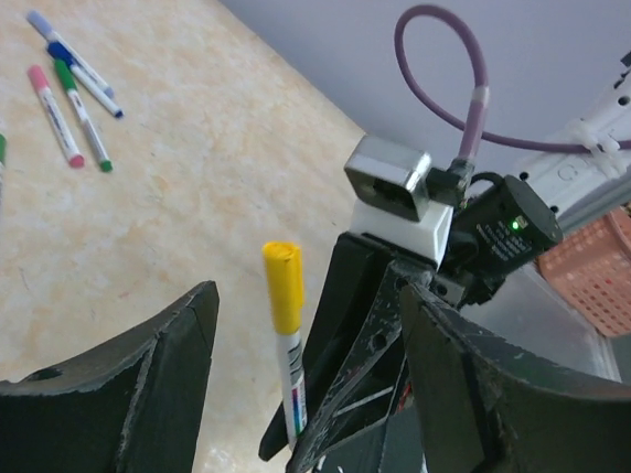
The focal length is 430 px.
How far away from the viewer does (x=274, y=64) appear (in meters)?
0.738

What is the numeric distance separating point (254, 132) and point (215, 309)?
19.10 inches

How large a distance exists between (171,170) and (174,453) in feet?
1.338

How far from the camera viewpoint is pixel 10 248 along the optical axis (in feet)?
1.069

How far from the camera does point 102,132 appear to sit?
0.439 meters

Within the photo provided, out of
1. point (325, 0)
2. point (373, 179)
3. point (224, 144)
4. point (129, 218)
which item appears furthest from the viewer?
point (325, 0)

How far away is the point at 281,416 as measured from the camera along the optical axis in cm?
21.8

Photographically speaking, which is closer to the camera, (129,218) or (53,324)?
(53,324)

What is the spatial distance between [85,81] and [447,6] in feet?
1.834

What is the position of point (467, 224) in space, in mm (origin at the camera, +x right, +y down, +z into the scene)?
(101, -8, 288)

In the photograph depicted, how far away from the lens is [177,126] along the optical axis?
1.679 ft

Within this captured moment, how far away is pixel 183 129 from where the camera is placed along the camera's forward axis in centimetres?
51.5

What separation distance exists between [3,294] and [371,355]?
10.62 inches

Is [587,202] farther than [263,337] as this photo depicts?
Yes

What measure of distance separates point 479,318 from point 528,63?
0.425 meters

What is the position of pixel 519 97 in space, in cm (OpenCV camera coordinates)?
(35.0, -23.9, 74.4)

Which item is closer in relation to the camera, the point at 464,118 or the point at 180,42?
the point at 180,42

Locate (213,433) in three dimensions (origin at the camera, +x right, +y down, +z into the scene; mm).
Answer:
(-82, 159, 343)

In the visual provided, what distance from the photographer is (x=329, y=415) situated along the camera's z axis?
215 mm

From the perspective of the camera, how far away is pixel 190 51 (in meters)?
0.611

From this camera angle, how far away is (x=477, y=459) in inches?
3.14

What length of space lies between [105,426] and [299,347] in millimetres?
115

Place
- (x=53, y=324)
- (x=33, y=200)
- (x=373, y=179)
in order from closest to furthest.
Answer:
(x=373, y=179), (x=53, y=324), (x=33, y=200)
